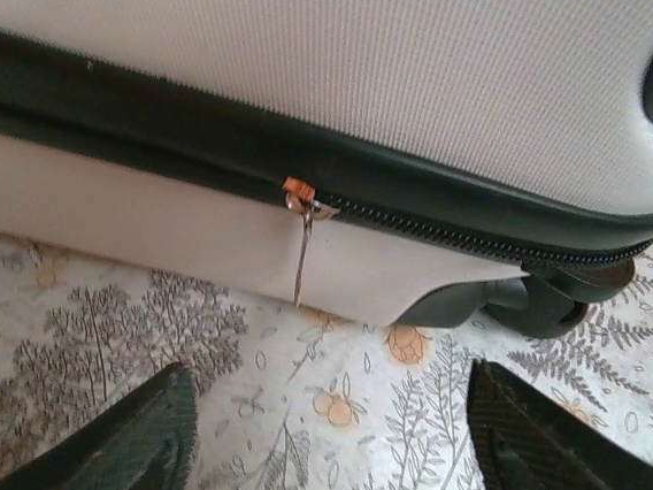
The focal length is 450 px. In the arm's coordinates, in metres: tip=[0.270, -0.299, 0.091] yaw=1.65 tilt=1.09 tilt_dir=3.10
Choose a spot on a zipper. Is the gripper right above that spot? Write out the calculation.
Zipper: at (330, 205)
Spot straight below the gripper: (283, 451)
Error right in the image: about -0.004 m
Error up in the image: about 0.033 m
Image right, in the arm's axes = (cos(yaw), sin(yaw)) = (cos(1.65), sin(1.65)) = (-0.079, 0.997)
Image up, in the arm's axes = (-sin(yaw), cos(yaw)) = (-0.997, -0.079)
Move = error right * image right + error up * image up = -0.004 * (-0.079, 0.997) + 0.033 * (-0.997, -0.079) = (-0.033, -0.007) m
New position = tip + move = (0.270, -0.299) + (-0.033, -0.007) = (0.237, -0.306) m
Distance to move = sqrt((-0.033)^2 + (-0.007)^2) = 0.034 m
Lined up (within 0.02 m)? 0.034 >= 0.02, so no
